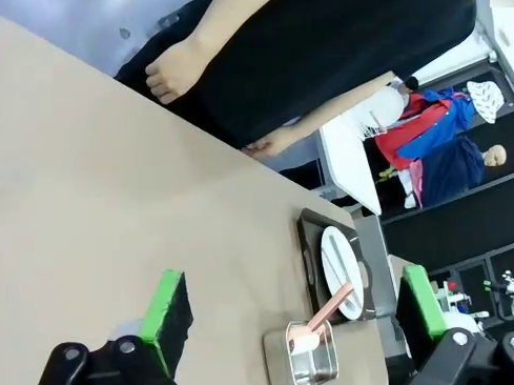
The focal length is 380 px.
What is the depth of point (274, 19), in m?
0.607
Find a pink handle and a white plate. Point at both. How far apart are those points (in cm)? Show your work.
Pink handle: pixel (332, 302), depth ≈ 64.6 cm
White plate: pixel (342, 270), depth ≈ 99.3 cm
Gap in the image plane ≈ 7.4 cm
Depth gap = 99.3 - 64.6 = 34.7 cm
Distance = √(gap in the image plane² + depth gap²) = √(7.4² + 34.7²) = 35.5 cm
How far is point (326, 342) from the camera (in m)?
0.707
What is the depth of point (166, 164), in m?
0.560
